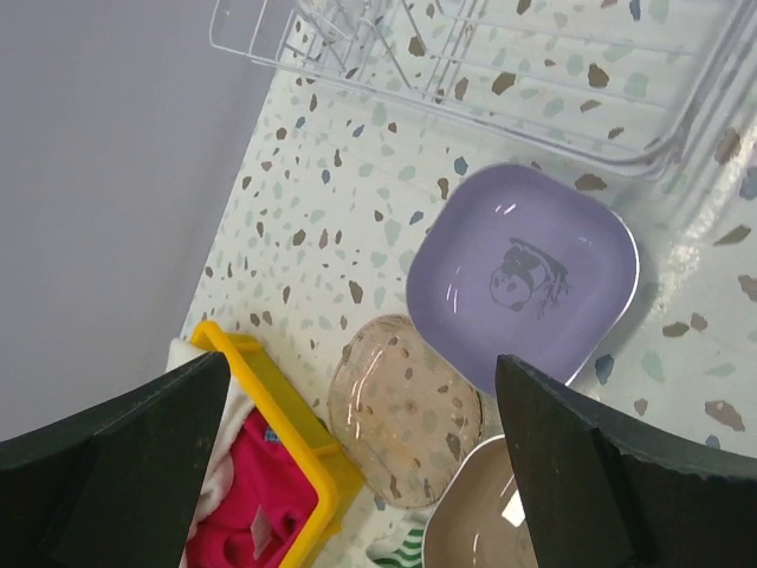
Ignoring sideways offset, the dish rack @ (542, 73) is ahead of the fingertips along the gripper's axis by 0.26 m.
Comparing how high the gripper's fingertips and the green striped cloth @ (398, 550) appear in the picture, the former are higher.
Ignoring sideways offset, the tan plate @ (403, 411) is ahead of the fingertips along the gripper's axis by 0.10 m.
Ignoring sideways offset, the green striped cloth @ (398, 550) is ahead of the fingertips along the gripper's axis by 0.01 m.
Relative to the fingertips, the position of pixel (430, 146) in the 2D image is higher.
